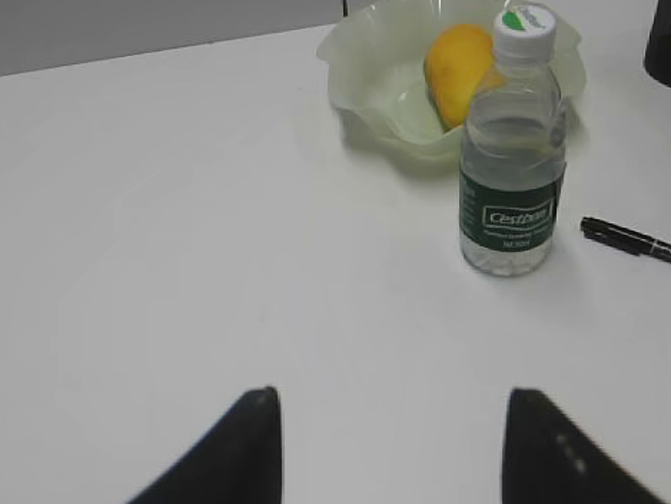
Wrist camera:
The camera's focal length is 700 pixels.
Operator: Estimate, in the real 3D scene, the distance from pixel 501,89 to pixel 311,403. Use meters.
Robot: roughly 0.204 meters
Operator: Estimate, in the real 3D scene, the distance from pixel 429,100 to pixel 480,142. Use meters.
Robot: roughly 0.216 meters
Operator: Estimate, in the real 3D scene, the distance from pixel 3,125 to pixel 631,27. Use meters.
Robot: roughly 0.572 meters
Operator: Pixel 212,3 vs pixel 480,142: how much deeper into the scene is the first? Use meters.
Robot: Looks like 0.280 meters.
